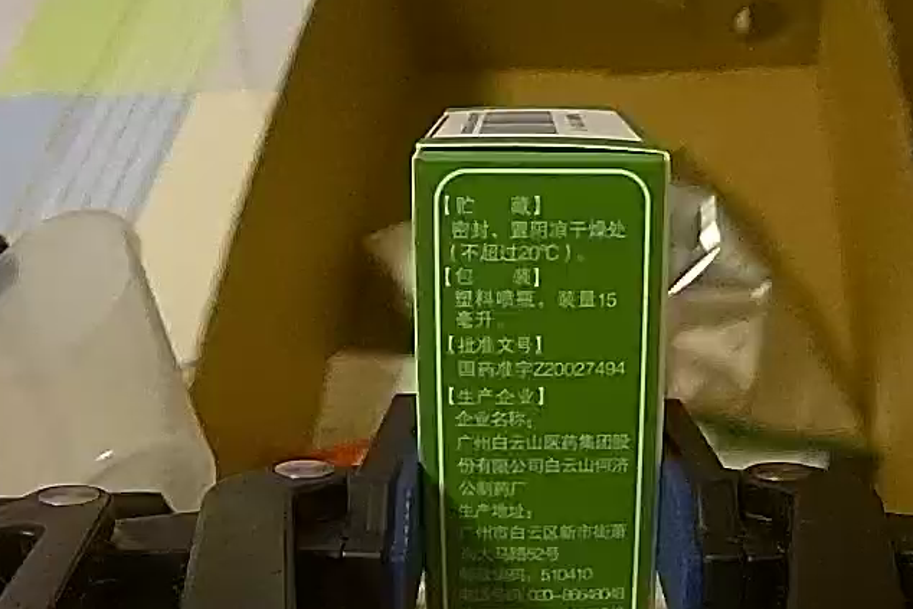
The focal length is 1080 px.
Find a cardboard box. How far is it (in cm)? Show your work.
Position in the image: (537, 206)
Edges: (419, 416), (661, 416)
Size in pixels = 661 - 419 = 242 px
True size: about 2.6 cm
Depth = focal length * true size / size in pixels = 1080 * 2.6 / 242 = 11.6 cm
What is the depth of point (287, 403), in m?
0.36
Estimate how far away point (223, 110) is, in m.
0.56
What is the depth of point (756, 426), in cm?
34.5
